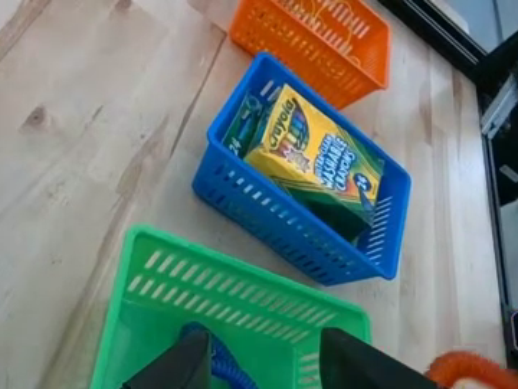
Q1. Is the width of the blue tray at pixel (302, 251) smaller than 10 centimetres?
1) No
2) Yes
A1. 1)

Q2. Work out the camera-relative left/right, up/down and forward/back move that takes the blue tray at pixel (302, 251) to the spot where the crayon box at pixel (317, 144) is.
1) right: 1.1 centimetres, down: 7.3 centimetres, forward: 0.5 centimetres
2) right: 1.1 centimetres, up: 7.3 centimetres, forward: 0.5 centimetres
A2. 2)

